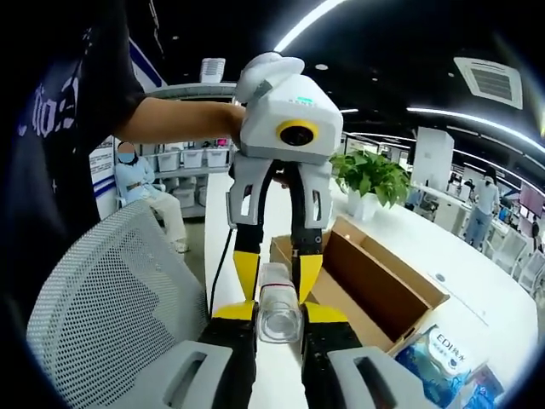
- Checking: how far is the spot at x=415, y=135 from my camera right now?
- Estimated at 4.05 m.
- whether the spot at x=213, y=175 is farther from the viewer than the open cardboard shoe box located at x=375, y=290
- yes
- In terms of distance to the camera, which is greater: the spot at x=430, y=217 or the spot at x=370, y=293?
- the spot at x=430, y=217
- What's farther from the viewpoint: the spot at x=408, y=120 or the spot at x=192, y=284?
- I think the spot at x=408, y=120.
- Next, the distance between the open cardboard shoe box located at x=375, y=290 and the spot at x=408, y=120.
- 5.90 m
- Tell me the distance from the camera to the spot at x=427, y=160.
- About 3.69 m.
